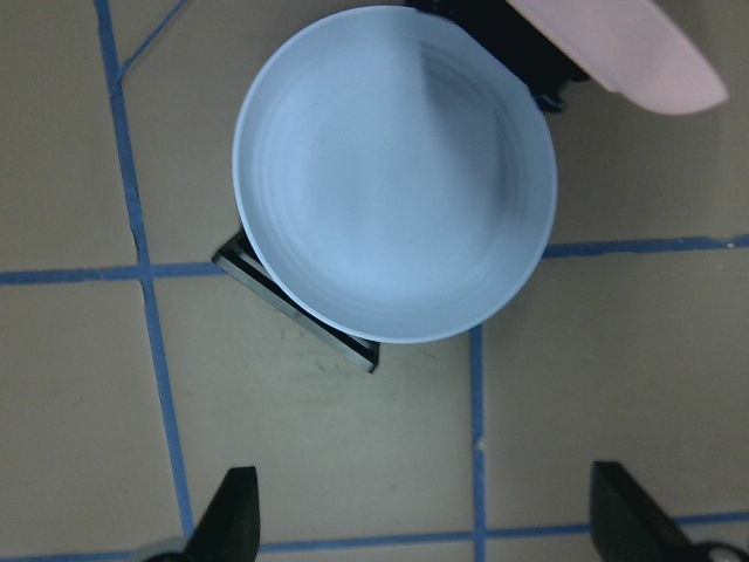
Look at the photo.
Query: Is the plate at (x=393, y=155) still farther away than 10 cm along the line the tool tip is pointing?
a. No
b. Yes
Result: b.
